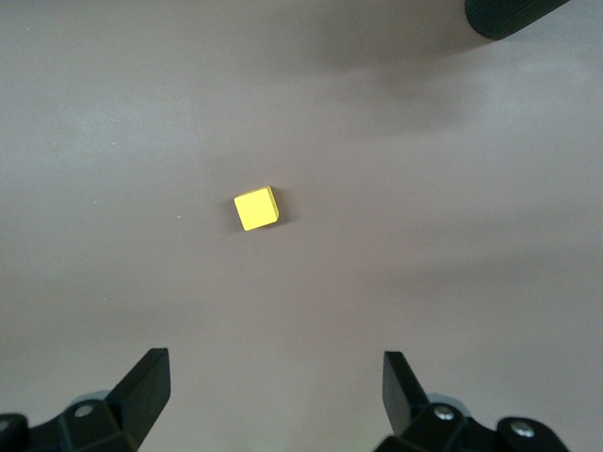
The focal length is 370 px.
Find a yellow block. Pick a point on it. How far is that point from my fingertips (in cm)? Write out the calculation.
Where the fingertips would meet: at (279, 360), depth ≈ 16.4 cm
Yellow block: at (257, 208), depth ≈ 51.0 cm
Ahead = object depth - fingertip depth = 51.0 - 16.4 = 34.6 cm
Right of the fingertips ≈ -5.4 cm
Down from the fingertips ≈ -8.6 cm
Distance = sqrt(ahead^2 + right^2 + down^2) = sqrt(34.6^2 + (-5.4)^2 + (-8.6)^2) = 36.1 cm
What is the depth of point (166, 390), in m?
0.149
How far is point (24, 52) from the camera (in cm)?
51.6
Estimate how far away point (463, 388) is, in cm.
61.9
